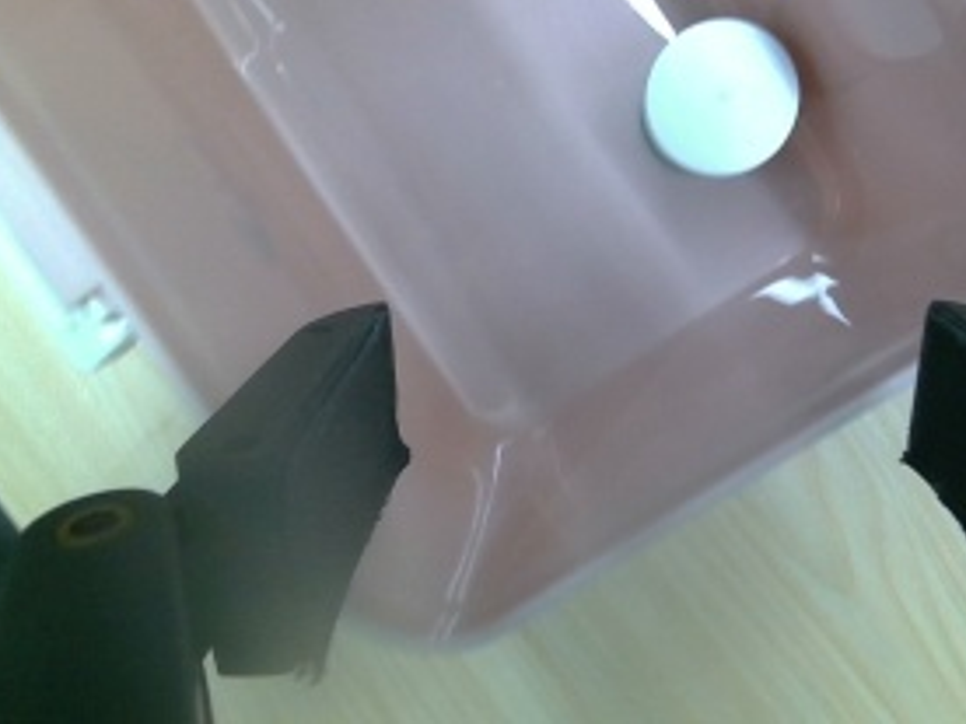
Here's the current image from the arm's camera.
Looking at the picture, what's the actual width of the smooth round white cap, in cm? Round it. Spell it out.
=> four centimetres
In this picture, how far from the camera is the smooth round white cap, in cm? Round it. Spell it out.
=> twenty centimetres
